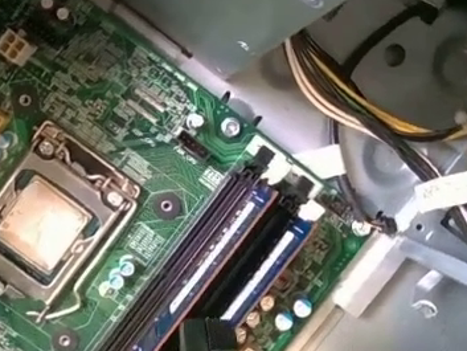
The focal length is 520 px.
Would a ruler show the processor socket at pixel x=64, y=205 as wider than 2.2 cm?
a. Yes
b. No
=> a. Yes
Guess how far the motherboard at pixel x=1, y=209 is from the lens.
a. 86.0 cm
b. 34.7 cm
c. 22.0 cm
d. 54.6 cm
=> c. 22.0 cm
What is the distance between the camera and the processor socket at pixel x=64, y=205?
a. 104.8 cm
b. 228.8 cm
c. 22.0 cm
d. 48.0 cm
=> c. 22.0 cm
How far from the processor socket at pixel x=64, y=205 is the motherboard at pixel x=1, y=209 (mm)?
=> 26 mm
